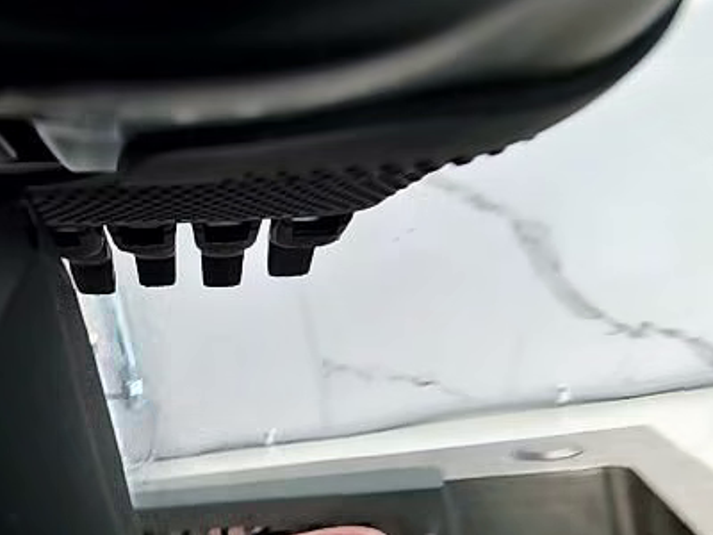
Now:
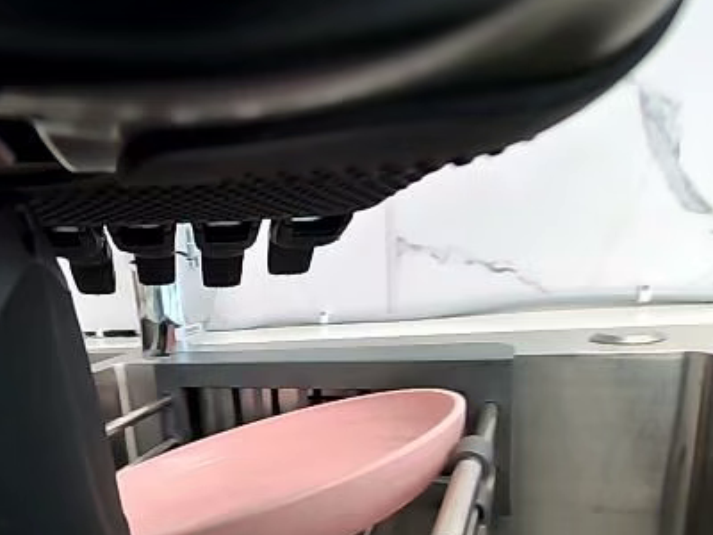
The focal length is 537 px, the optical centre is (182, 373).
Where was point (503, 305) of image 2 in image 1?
[434, 415]
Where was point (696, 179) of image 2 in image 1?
[582, 289]
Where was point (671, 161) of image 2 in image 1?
[554, 276]
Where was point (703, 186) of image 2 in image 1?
[591, 294]
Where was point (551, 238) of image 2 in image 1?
[464, 350]
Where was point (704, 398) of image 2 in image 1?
[631, 512]
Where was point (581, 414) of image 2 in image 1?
out of view
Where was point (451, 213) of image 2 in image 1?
[370, 333]
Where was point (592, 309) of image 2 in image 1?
[516, 413]
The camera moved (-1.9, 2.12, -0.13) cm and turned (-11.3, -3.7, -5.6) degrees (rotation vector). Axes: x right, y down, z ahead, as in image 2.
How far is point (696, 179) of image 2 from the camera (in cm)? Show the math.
In image 1: (582, 289)
Lens distortion: small
Corrected for the turn = (582, 289) rotated by (11.3, 3.7, 5.6) degrees = (672, 214)
Disparity in y = 214 - 179 = 35 px
Pixels from centre = 214 - 373 = -159 px
Depth = (focal length * move down - pixels from centre * move ahead) / disparity = (537 * 2.12 - (-159) * (-0.13)) / 35 = (1138.44 - 20.67) / 35 = 1117.77 / 35 = 31.9 cm
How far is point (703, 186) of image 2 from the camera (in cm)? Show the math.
In image 1: (591, 294)
Lens distortion: small
Corrected for the turn = (591, 294) rotated by (11.3, 3.7, 5.6) degrees = (681, 221)
Disparity in y = 221 - 186 = 35 px
Pixels from centre = 221 - 373 = -152 px
Depth = (focal length * move down - pixels from centre * move ahead) / disparity = (537 * 2.12 - (-152) * (-0.13)) / 35 = (1138.44 - 19.76) / 35 = 1118.68 / 35 = 32.0 cm
